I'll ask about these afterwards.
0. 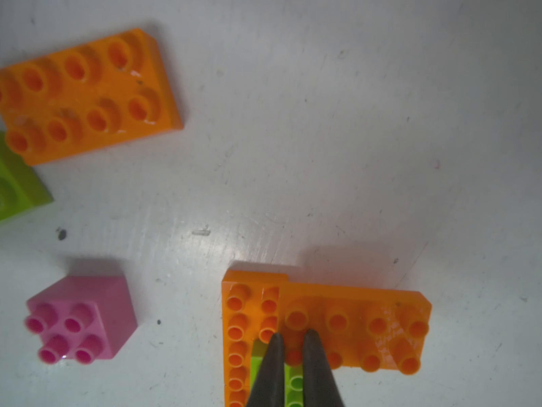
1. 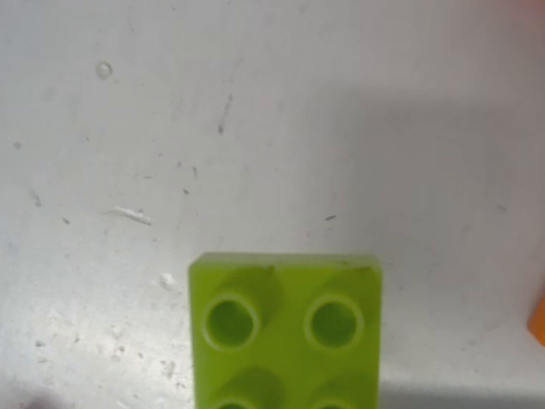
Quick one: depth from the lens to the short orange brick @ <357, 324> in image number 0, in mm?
Maybe 94 millimeters.
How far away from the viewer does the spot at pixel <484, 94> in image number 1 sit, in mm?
The camera is 124 millimeters from the spot at pixel <484, 94> in image number 1.
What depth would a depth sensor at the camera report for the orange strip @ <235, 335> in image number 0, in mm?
Maybe 105 millimeters.
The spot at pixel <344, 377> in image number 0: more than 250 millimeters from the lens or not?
No.
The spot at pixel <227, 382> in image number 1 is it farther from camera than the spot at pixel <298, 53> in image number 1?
No.
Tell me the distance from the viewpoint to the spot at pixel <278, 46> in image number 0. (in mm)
I'd say 86 millimeters.
